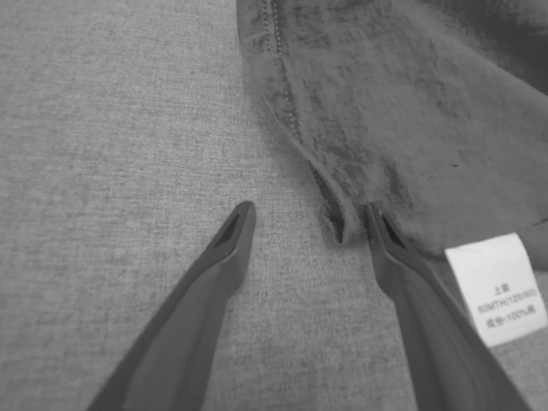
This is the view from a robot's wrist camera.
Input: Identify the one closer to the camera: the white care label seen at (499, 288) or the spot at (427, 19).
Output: the white care label seen at (499, 288)
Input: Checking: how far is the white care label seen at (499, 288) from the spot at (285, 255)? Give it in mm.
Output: around 70 millimetres
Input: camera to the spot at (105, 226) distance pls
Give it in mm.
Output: around 91 millimetres
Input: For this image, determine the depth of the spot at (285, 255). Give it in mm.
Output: around 94 millimetres
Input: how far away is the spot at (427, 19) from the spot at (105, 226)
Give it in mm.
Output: around 141 millimetres
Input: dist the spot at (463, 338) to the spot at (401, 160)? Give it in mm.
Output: around 61 millimetres
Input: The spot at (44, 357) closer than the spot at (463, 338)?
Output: no
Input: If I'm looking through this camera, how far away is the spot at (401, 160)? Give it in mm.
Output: around 96 millimetres
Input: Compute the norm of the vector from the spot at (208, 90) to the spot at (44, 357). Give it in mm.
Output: around 105 millimetres
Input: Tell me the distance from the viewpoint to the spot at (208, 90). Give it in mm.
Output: around 121 millimetres
